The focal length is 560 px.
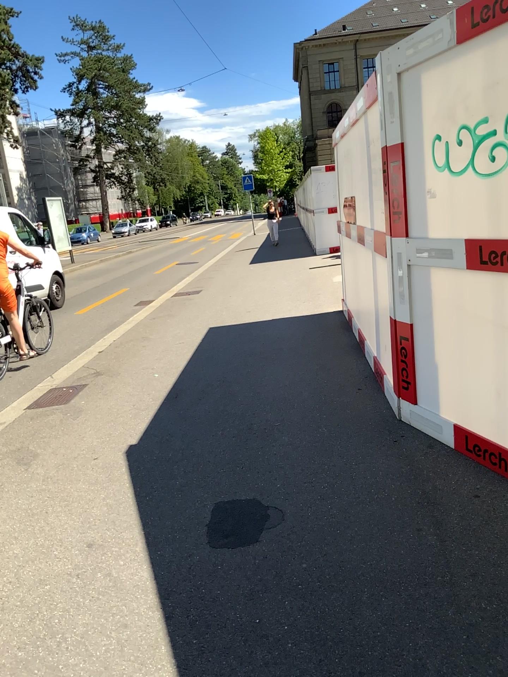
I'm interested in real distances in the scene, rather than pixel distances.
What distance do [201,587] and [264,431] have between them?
151cm

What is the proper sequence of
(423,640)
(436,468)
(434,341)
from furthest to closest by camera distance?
1. (434,341)
2. (436,468)
3. (423,640)

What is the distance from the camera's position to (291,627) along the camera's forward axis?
1.92 metres

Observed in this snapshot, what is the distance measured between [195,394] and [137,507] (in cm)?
171

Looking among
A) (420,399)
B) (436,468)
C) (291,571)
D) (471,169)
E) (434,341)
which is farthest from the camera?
(420,399)

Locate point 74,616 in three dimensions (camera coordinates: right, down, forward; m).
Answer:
(-0.68, 1.05, 2.10)

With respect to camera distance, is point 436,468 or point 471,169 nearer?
point 471,169

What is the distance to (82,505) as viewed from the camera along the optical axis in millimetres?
2963

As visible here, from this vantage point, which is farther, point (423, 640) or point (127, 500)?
point (127, 500)

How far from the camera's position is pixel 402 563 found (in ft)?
7.11

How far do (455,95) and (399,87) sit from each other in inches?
18.1

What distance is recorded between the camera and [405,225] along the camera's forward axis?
10.2ft

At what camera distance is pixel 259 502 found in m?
2.74

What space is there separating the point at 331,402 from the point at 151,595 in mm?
2123

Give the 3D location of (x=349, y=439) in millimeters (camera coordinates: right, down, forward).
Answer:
(560, 610, 3350)

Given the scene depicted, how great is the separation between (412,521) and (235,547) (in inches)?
30.4

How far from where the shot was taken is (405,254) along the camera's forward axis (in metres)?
3.20

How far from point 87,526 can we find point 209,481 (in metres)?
0.65

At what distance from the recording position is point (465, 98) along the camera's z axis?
253cm

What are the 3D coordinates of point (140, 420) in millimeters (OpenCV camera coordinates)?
(-940, 688, 4613)

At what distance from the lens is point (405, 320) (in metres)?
3.35

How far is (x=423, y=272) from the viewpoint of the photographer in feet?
10.0
